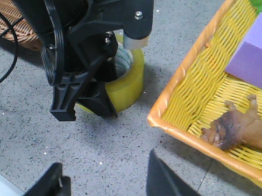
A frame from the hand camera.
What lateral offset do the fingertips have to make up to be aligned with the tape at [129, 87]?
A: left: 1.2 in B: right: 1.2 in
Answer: B
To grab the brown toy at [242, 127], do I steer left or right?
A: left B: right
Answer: B
